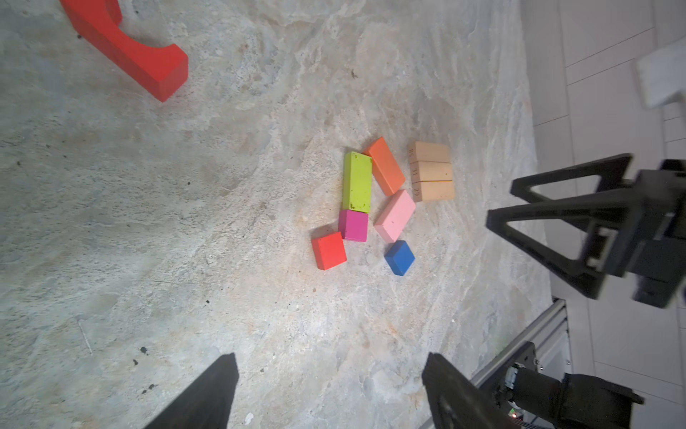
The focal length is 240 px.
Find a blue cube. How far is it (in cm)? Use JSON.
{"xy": [398, 256], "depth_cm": 29.3}
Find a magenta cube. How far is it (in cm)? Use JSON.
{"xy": [353, 221], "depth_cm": 25.9}
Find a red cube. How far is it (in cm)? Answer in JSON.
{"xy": [327, 246], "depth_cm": 24.1}
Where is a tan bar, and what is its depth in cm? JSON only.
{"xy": [422, 151], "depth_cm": 32.5}
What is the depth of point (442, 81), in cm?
37.8
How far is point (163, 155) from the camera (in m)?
0.186
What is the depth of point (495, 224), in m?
0.199
